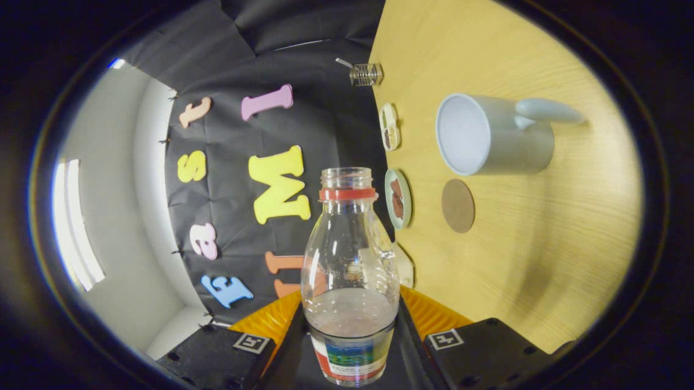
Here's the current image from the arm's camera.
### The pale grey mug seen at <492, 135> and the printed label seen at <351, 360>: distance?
18.4 cm

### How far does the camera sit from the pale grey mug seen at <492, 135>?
9.9 cm

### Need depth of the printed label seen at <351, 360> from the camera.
7.9 cm

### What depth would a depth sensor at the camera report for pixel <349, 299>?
8.4 cm

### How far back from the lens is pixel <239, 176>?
89.2 cm

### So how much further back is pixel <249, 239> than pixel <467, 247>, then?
62.3 cm

